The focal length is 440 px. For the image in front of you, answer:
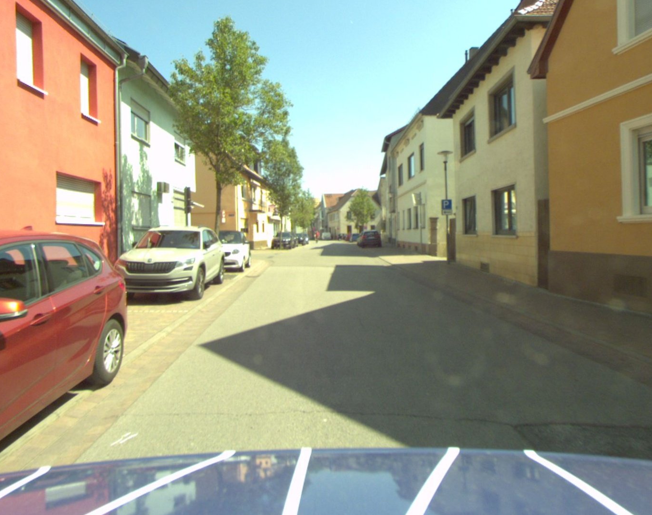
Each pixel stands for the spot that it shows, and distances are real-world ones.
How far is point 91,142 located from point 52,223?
113 inches

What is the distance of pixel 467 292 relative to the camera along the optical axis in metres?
17.1

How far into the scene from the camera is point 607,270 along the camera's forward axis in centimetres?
845

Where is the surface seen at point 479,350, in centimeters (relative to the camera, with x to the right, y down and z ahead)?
(302, 182, 897)

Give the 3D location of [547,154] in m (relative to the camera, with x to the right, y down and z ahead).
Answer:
(5.42, -2.56, 10.84)

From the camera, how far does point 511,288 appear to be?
12.5 meters

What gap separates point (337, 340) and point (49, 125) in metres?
8.05

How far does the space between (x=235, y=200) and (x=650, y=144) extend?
27945 millimetres

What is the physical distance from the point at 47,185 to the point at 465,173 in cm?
1462

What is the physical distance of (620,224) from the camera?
319 inches

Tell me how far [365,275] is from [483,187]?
37.9ft

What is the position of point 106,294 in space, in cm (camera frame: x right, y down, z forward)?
(-237, 39, 460)

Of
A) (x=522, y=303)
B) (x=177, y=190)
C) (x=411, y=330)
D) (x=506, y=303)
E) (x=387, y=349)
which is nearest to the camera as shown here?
(x=387, y=349)

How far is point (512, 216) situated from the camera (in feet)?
40.7

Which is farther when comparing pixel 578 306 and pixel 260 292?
pixel 260 292

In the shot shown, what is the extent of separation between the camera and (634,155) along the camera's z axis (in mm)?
7731

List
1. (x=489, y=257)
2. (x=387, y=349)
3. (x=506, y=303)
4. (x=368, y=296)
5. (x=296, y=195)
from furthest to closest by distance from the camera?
(x=296, y=195) > (x=368, y=296) > (x=489, y=257) > (x=506, y=303) > (x=387, y=349)

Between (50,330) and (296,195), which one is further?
(296,195)

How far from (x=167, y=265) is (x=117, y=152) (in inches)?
236

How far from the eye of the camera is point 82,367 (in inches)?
157

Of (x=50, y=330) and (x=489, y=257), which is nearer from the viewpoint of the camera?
(x=50, y=330)

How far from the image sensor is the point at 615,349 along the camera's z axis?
8218 millimetres

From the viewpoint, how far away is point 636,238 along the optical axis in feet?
25.8
